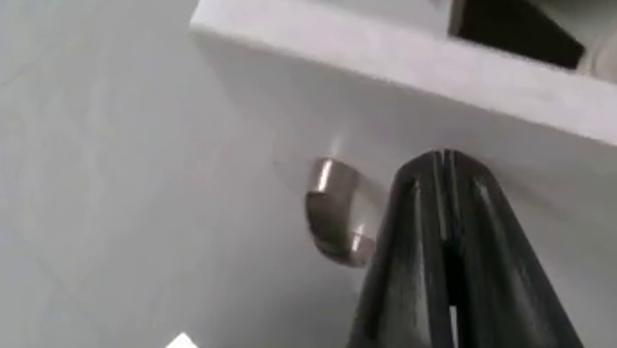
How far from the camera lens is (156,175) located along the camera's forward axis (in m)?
0.98

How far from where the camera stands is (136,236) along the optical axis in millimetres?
973

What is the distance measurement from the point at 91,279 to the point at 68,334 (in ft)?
0.30

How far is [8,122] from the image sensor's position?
1082 millimetres

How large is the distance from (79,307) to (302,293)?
36.4cm

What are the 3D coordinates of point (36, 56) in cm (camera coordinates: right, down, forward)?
(-46.5, -20.2, 109.8)

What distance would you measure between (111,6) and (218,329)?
23.48 inches

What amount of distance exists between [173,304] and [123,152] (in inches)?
10.40

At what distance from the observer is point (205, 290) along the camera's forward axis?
92.3cm

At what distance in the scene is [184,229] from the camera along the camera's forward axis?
0.95 m

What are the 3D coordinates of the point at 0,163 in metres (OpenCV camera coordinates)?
(-0.512, -0.016, 1.068)

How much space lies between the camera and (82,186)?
1.02 metres

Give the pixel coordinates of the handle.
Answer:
(339,215)

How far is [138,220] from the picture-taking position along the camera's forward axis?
977 millimetres

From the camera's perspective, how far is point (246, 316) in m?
0.90
